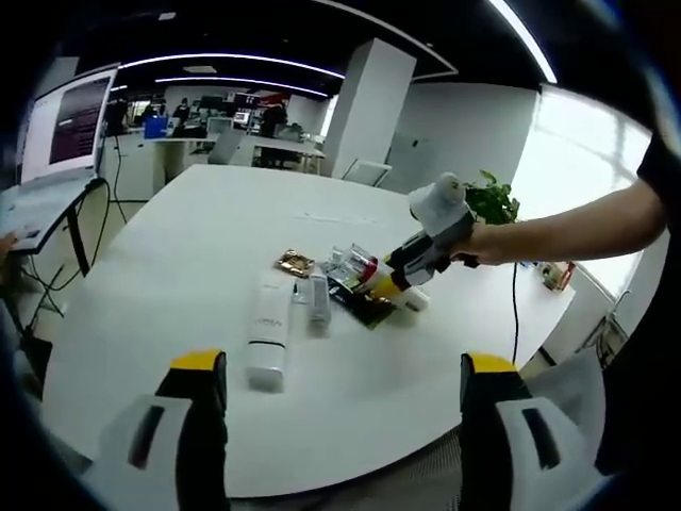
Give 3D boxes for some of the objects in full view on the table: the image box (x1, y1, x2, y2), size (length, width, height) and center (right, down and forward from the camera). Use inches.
small white tube: [308, 270, 331, 329], [3.7, 1.1, 1.3], [-1.3, 2.6, 12.6] in

